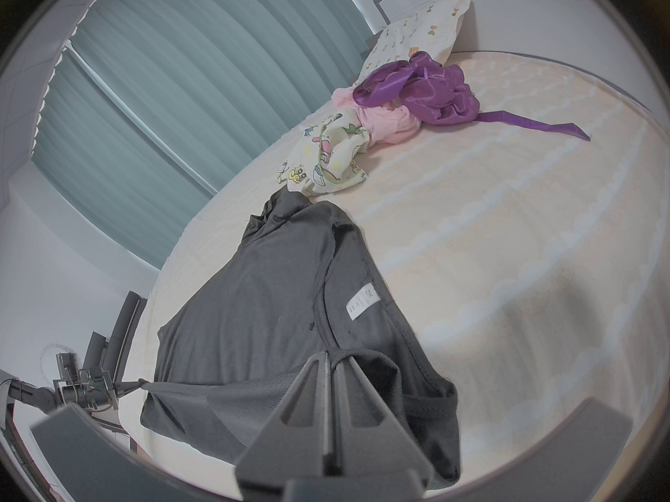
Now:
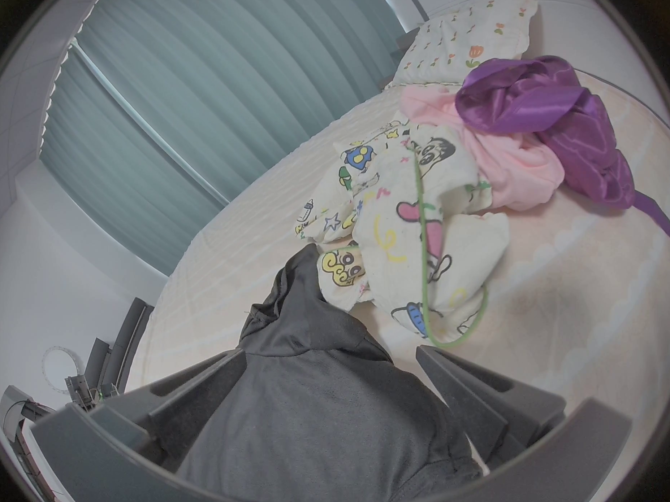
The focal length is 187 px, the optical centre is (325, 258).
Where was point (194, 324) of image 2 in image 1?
[201, 264]
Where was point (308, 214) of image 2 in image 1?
[284, 167]
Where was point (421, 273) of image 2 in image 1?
[319, 156]
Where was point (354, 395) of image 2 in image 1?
[303, 228]
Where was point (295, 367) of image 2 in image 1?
[275, 234]
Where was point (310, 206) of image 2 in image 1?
[286, 163]
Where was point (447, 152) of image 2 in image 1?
[337, 117]
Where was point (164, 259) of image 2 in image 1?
[156, 253]
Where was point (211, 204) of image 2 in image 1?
[202, 194]
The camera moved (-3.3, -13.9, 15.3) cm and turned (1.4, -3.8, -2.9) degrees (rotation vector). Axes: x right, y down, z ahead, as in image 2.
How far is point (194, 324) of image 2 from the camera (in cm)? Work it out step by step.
In image 1: (201, 264)
Lens distortion: too large to triangulate
Depth by eye ~ 36.6 cm
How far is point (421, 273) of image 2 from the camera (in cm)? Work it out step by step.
In image 1: (319, 156)
Lens distortion: too large to triangulate
Depth by eye ~ 8.7 cm
